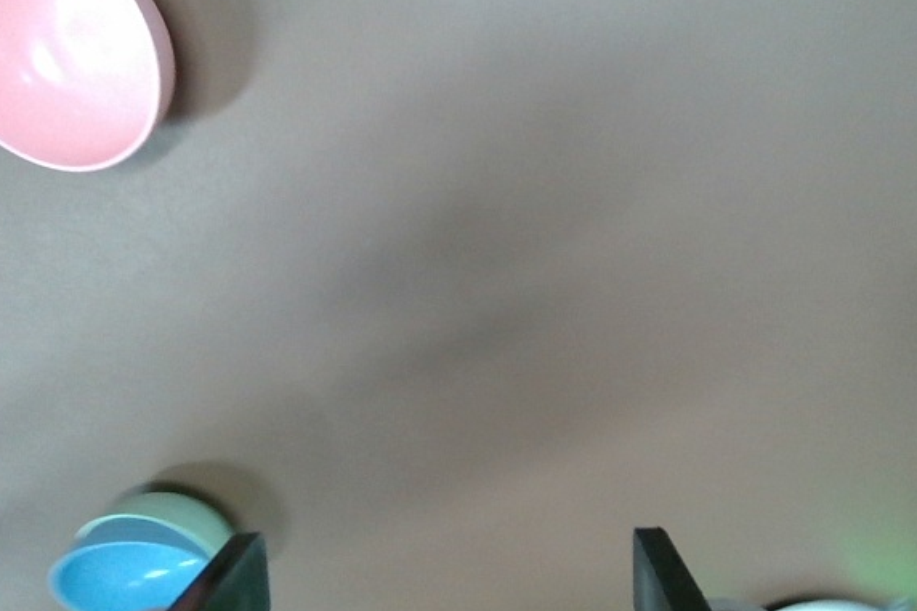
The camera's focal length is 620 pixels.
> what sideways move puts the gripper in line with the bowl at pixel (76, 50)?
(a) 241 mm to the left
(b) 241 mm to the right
(a) 241 mm to the left
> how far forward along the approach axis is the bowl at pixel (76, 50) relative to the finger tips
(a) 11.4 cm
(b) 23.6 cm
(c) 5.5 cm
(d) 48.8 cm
(b) 23.6 cm
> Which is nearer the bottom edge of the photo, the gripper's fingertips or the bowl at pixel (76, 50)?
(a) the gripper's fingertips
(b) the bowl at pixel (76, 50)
(a) the gripper's fingertips
